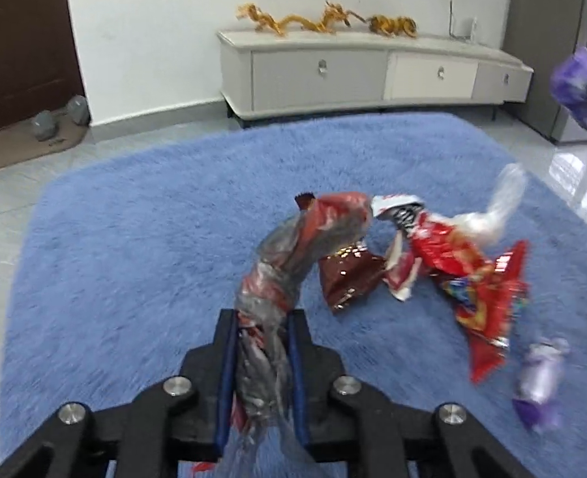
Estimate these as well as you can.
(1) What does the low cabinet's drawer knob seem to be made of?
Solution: Shiny metal or glass
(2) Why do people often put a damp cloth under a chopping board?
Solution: It stops the board from sliding around while they cut.
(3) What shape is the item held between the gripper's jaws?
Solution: It is long and thin, with a bend near the top.
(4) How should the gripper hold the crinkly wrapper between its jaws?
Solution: Gently but firmly, without tearing it
(5) Depth of the spot at pixel (x=350, y=269) from the viewer? Measure in inches. Leave out the unit.
Solution: 8.6
(6) Which lies at a shorter distance from the camera: the small purple wrapper at pixel (x=539, y=380) or the TV stand at pixel (x=375, y=72)?
Solution: small purple wrapper
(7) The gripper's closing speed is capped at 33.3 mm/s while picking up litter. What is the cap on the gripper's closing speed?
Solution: 33.3 mm/s
